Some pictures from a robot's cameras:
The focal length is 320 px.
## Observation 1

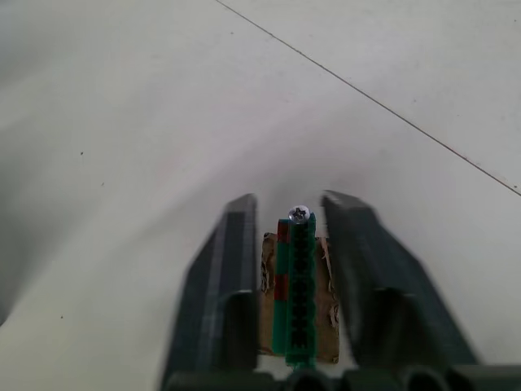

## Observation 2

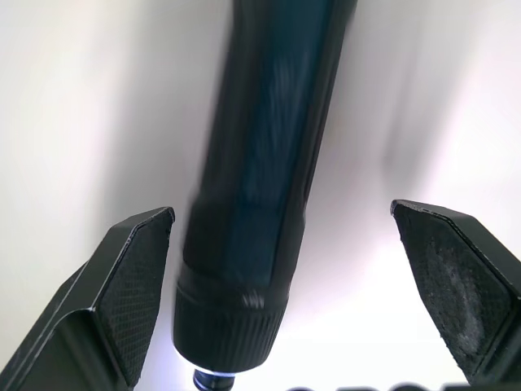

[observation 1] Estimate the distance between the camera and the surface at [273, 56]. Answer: Estimated at 18.6 cm.
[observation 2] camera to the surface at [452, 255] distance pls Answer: It's about 7.3 cm away.
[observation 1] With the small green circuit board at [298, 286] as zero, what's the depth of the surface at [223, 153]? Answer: 5.8 cm farther.
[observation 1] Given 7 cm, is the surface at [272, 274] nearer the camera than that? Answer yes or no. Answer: No
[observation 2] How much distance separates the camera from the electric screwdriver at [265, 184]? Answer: 9.1 cm.
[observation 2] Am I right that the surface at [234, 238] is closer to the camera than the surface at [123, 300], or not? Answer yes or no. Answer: No
